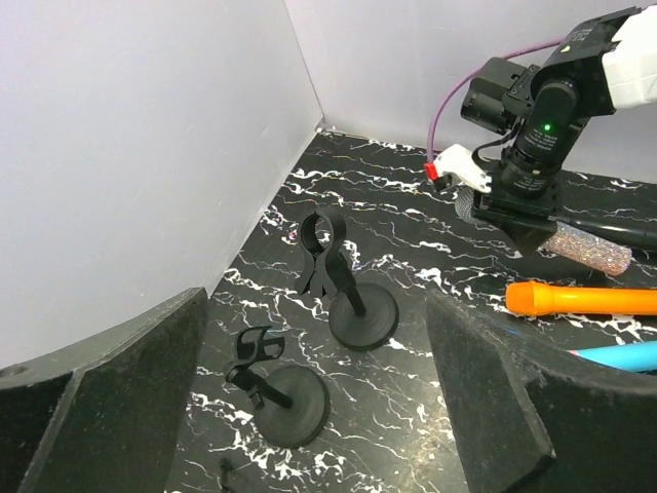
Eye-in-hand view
Q: In this picture, how far from the camera is the handle @ (588,250)? I need it in cm. Roughly is fine.
A: Estimated at 51 centimeters.
Q: Which of point (148,186) and point (257,163) is at the front, depth-wise?
A: Point (148,186) is closest.
Q: Depth ordering question: point (216,275) in front of point (503,422) relative to the camera? (yes/no)
A: no
Q: Does point (164,323) fall at a range of less than 17 centimeters from the camera? (yes/no)
A: yes
Q: Find the distance between point (647,312) and the camera. I need it in cm. Roughly is fine.
A: Somewhere near 51 centimeters.
Q: What distance separates point (34,251) from the camera? I need it in cm. Roughly is fine.
A: I'd say 48 centimeters.
Q: How far is point (164,323) located from the handle @ (588,250)? I need it in cm. Roughly is fine.
A: That's roughly 56 centimeters.
Q: distance from point (503,422) to point (148,186)? I need it in cm. Roughly is fine.
A: They're about 59 centimeters apart.
